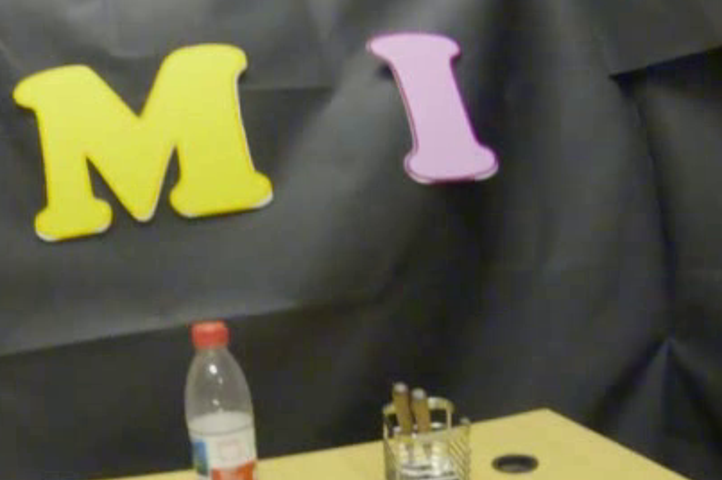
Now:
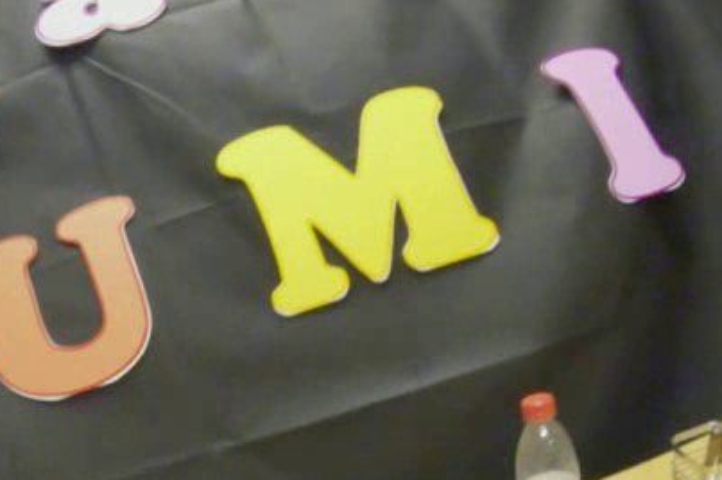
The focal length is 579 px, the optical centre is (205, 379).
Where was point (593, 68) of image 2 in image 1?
[425, 53]
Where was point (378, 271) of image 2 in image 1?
[143, 210]
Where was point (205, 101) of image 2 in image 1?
[24, 37]
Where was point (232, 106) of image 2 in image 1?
[47, 45]
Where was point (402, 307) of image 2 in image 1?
[162, 248]
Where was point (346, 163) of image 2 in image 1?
[134, 106]
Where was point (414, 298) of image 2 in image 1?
[176, 242]
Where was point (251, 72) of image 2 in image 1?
[74, 16]
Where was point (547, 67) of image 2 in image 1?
[374, 45]
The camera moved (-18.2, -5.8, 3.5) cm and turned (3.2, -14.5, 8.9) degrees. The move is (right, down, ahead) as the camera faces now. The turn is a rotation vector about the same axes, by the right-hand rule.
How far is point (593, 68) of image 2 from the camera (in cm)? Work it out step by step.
Match in image 1: (425, 53)
Lens distortion: too large to triangulate
Depth ~ 65.5 cm
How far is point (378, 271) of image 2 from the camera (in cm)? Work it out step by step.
Match in image 1: (143, 210)
Lens distortion: too large to triangulate
Depth ~ 80.9 cm
